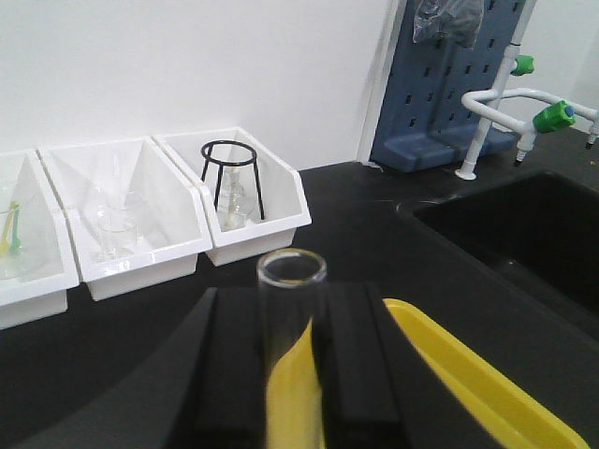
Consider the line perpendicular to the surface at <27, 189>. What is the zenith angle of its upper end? Roughly 59°.
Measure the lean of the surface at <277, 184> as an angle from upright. Roughly 8°.
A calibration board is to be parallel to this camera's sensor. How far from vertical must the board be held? Roughly 33°.
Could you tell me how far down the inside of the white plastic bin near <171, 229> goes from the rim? Roughly 11.2 centimetres.
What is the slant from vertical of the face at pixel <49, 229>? Roughly 10°.
